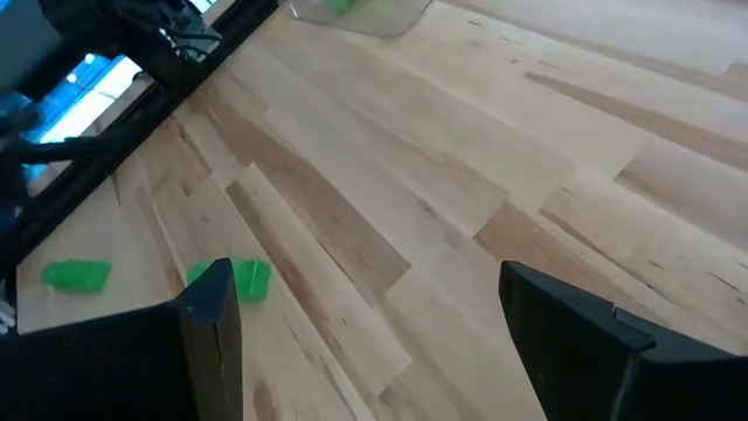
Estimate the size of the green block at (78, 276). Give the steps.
Physical size ≈ 7.2 cm
Endpoints: (41, 276), (106, 276)
Apparent size = 106 − 41 = 65 px
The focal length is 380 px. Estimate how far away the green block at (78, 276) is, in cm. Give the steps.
Depth = focal length × physical size / apparent size = 380 × 7.2 / 65 = 42.1 cm
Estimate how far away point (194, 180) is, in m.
0.45
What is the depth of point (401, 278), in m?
0.28
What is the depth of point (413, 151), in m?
0.33
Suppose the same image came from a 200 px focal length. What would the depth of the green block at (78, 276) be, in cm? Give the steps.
Depth = focal length × physical size / apparent size = 200 × 7.2 / 65 = 22.2 cm
